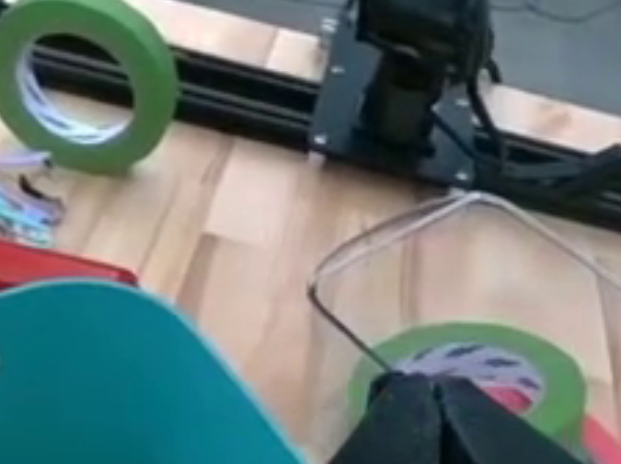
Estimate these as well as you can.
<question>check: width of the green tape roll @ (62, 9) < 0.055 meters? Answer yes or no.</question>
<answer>no</answer>
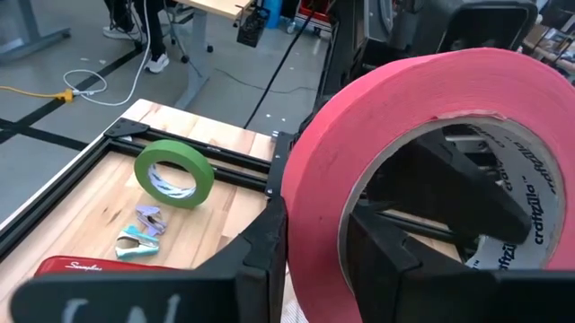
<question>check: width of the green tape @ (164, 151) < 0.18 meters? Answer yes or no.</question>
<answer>yes</answer>
